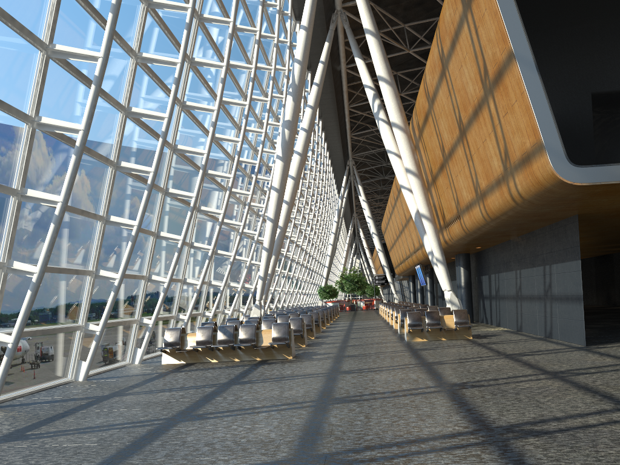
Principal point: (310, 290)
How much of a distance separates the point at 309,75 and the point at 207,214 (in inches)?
622

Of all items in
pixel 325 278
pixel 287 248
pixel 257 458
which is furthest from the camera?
pixel 325 278

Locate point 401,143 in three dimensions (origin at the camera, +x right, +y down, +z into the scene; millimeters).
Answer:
(3287, -5256, 19130)

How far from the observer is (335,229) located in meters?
52.0

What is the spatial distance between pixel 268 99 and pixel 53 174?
11.2 metres

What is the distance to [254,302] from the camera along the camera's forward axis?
28.1 meters

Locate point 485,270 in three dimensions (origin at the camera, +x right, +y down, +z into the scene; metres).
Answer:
(7.08, -0.79, 21.49)

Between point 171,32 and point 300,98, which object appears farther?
point 300,98

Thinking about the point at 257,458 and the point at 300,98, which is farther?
the point at 300,98

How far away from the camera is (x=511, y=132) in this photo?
10034 mm

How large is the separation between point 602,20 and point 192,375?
45.7 feet

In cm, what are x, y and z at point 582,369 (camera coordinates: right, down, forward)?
(457, 132, 896)

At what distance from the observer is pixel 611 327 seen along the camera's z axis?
675 inches

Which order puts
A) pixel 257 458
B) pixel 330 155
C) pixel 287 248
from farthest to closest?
1. pixel 330 155
2. pixel 287 248
3. pixel 257 458

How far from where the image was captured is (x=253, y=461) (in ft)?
15.5

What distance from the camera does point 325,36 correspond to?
84.6 ft

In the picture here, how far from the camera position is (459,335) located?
15.7 m

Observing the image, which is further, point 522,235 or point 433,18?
point 433,18

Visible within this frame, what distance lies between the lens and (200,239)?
17268 mm

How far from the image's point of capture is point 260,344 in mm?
13049

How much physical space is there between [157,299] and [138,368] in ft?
8.65

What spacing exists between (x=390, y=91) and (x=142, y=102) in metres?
10.1

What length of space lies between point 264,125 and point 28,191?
462 inches
